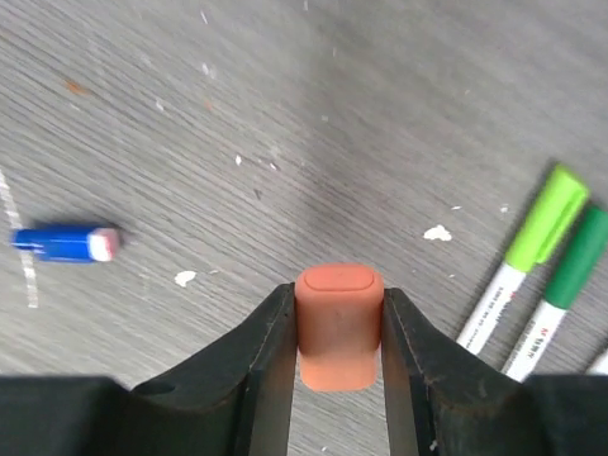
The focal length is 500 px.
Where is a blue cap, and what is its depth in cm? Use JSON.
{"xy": [65, 242], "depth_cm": 19.2}
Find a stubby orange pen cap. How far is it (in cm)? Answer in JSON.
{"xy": [338, 331], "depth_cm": 13.5}
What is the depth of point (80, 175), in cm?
19.5
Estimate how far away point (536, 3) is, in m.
0.167
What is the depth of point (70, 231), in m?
0.195
